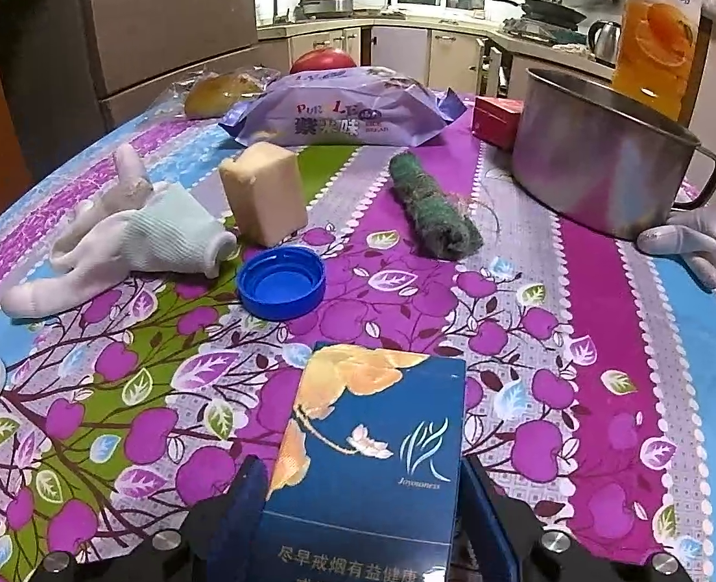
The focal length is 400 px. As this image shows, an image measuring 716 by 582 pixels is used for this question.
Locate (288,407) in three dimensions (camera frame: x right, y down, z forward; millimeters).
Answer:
(-25, 41, 138)

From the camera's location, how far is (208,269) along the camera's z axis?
176 mm

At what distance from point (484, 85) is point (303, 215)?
161.9cm

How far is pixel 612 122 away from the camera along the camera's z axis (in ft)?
0.624

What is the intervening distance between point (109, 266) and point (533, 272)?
223mm

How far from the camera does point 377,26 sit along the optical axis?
2.390 meters

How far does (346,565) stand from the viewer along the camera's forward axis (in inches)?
3.32

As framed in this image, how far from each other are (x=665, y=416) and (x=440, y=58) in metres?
2.886

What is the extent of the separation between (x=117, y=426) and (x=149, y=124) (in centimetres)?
46.3

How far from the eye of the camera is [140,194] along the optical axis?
0.652 ft

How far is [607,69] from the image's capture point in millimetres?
1046

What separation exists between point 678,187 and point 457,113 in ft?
0.602

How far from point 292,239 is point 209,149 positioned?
0.189 m

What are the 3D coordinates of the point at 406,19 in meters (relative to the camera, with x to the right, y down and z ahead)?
(0.338, -2.047, 2.437)

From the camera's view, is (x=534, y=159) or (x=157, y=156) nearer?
(x=534, y=159)

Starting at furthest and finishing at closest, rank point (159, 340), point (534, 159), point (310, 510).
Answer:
1. point (534, 159)
2. point (159, 340)
3. point (310, 510)

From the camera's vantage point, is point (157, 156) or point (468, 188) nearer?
point (468, 188)

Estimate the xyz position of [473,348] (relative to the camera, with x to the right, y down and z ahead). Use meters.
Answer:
(0.048, 0.023, 0.158)

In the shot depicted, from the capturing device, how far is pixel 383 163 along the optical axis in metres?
0.291

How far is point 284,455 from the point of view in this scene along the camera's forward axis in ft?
0.359

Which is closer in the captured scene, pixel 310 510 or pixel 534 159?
pixel 310 510

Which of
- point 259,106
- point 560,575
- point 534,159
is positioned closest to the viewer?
point 560,575

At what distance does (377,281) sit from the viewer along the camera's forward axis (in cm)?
18.9
